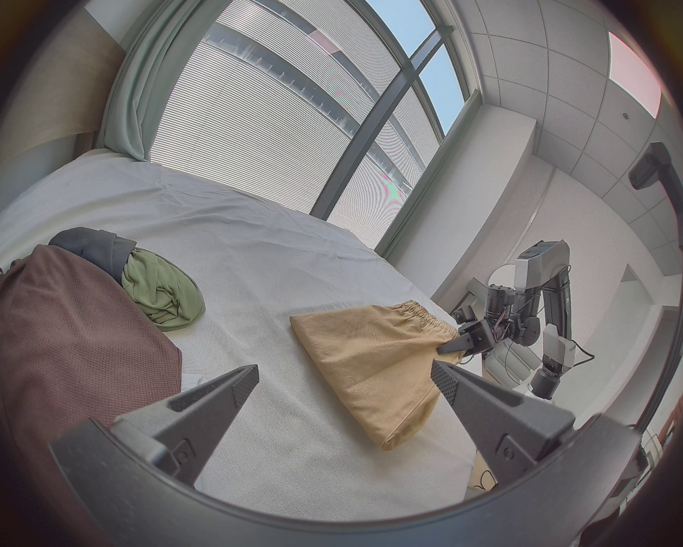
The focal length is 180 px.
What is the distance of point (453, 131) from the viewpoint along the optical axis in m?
1.666

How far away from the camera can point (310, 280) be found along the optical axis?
501mm

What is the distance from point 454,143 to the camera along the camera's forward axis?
1.734 meters

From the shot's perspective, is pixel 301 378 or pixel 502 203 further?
pixel 502 203

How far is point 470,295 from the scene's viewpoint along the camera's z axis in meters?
2.131

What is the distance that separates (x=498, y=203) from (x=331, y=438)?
2542 mm

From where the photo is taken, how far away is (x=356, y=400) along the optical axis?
203 mm

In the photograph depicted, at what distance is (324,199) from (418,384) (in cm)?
152.4

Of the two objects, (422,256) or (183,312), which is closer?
(183,312)

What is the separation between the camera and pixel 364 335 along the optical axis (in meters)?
0.297

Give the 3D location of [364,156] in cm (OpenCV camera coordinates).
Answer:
(19.4, -100.0, 140.2)

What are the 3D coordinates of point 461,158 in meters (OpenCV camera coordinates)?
(1.445, -1.397, 1.754)

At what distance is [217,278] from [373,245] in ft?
6.657

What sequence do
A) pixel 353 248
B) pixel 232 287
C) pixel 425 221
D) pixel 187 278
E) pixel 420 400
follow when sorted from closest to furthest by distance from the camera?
pixel 420 400, pixel 187 278, pixel 232 287, pixel 353 248, pixel 425 221

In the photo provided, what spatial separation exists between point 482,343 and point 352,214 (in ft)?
5.382

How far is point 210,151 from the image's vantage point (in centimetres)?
78.1

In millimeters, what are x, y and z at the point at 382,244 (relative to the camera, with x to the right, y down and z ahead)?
(496, -362, 2166)

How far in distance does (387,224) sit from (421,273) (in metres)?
0.700

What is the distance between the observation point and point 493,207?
1598mm

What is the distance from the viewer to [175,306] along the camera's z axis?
190mm

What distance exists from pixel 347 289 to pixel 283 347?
0.341 m

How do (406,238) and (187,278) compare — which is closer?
(187,278)

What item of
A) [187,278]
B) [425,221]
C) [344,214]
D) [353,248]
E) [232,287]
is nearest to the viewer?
[187,278]
